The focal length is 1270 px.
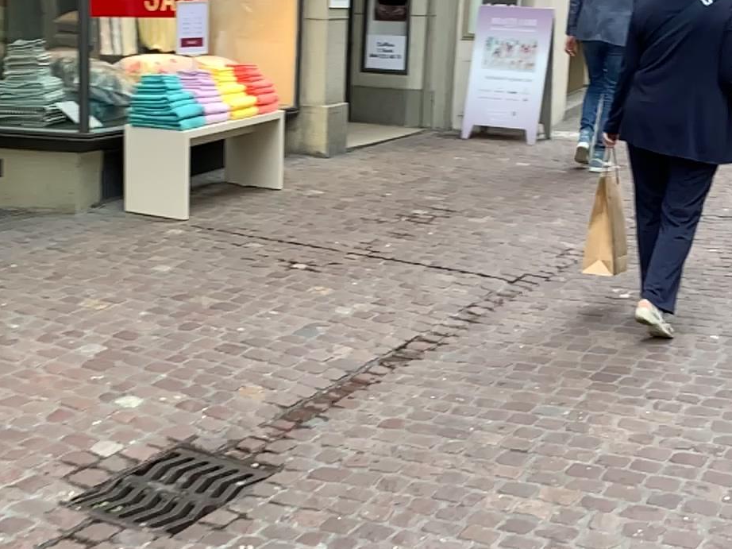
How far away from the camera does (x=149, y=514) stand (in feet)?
11.4

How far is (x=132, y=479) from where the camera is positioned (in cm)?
369

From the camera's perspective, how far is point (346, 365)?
468cm

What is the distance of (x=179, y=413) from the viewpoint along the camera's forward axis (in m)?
4.18

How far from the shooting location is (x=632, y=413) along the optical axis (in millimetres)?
4161

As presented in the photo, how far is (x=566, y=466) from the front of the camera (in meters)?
3.72
